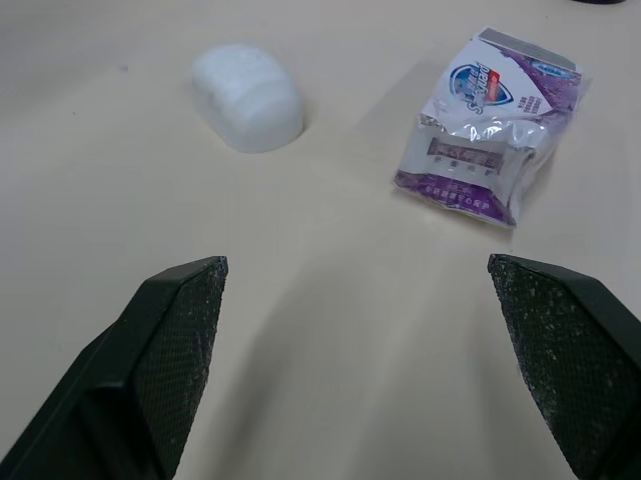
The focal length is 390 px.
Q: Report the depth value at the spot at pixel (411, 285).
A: 14.6 cm
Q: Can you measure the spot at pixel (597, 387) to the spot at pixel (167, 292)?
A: 7.4 cm
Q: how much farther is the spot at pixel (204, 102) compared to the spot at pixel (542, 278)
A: 11.4 cm
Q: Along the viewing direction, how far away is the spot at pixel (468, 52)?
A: 18.7 cm
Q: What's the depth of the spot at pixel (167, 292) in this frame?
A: 7.0 cm
